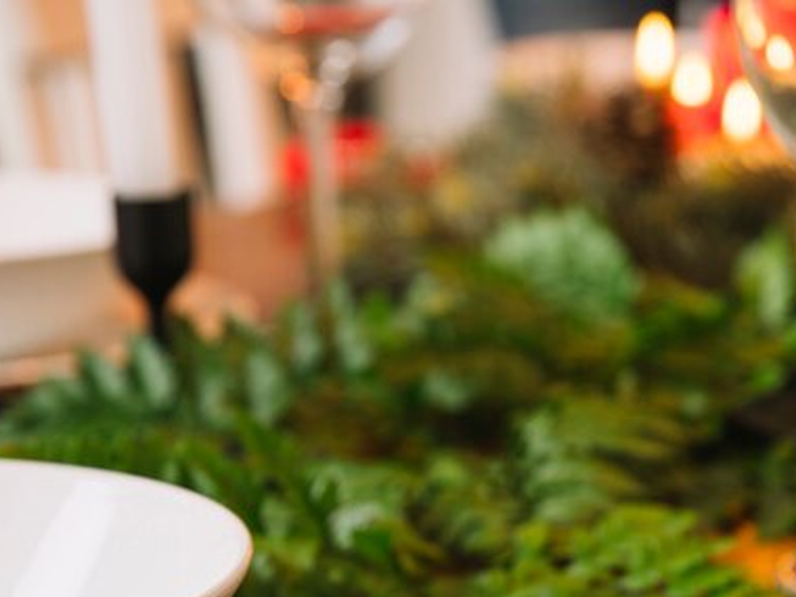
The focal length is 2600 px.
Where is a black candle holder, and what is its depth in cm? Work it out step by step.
Position in the image: (156, 250)
Edges: (153, 197), (158, 340)
Apparent size = √((158 - 153)² + (340 - 197)²) = 143 px
Actual size ≈ 4.8 cm
Distance from the camera = focal length × actual size / apparent size = 2600 × 4.8 / 143 = 87.3 cm
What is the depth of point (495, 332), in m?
0.90
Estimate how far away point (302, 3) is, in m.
1.07
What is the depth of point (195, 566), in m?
0.57
